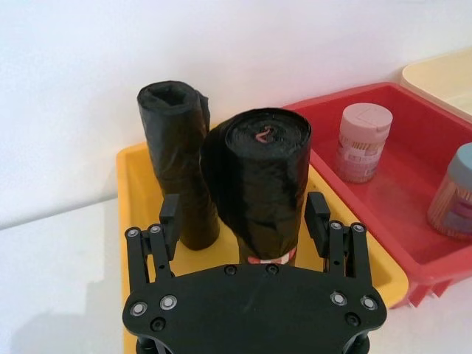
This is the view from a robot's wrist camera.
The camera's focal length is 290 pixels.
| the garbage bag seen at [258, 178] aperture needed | 0.057 m |
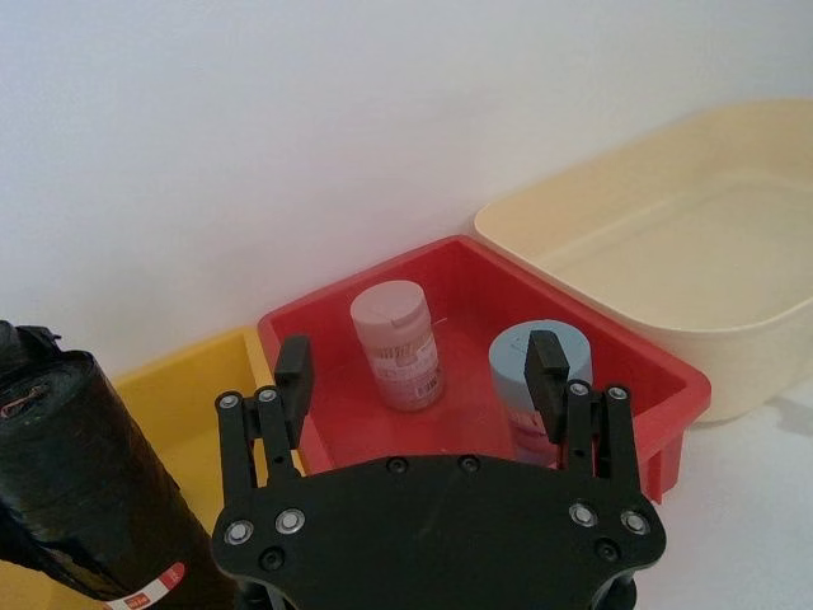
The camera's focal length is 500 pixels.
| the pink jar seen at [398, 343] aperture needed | 0.046 m |
